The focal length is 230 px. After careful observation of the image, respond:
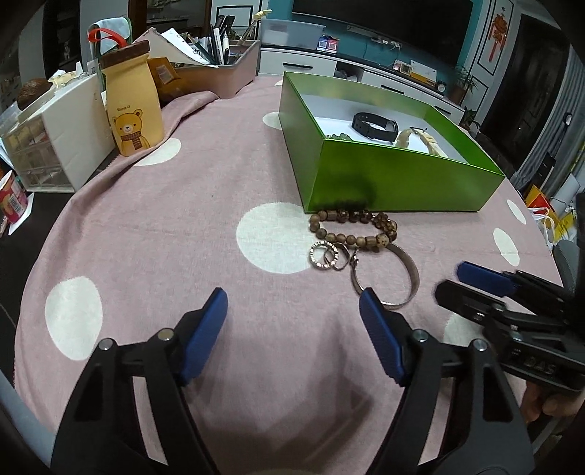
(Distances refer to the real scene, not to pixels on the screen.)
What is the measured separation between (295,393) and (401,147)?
11.98 inches

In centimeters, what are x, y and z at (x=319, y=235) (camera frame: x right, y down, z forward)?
(2.1, 0.3, 17.8)

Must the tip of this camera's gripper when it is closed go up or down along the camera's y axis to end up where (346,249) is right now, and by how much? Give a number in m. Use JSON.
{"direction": "up", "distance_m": 0.021}

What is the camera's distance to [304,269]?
0.161 metres

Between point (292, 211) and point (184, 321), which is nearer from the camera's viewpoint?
point (184, 321)

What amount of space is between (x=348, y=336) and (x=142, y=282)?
14.7 centimetres

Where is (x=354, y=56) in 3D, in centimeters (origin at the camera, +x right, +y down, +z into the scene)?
(57.1, -161.1, 154.2)

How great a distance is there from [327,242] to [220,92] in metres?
0.338

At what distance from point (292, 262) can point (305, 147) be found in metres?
0.096

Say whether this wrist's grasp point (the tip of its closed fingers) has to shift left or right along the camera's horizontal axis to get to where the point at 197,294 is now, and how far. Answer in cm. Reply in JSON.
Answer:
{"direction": "left", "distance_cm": 6.3}

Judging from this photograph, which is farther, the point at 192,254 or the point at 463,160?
the point at 463,160

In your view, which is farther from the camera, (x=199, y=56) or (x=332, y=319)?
(x=199, y=56)

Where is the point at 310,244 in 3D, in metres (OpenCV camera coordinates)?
(0.014, 0.010, 0.175)

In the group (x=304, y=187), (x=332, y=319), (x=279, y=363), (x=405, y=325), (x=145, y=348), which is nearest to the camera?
(x=145, y=348)

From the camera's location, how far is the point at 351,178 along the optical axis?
16.6cm

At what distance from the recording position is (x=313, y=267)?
16.3cm

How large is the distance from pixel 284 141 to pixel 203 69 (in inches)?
8.22

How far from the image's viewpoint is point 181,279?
140 mm

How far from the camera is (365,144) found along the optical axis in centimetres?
14.1

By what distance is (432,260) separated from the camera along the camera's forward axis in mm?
182

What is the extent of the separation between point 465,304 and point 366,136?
10.86 inches

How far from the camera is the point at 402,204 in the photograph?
0.204 metres

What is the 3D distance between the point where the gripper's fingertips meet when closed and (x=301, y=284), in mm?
23

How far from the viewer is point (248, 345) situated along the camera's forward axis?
4.81 inches

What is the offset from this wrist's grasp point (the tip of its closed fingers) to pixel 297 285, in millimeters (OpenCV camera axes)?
(3, 2, 21)

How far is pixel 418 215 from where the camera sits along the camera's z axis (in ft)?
0.712

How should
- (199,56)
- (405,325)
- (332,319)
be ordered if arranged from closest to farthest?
(405,325), (332,319), (199,56)
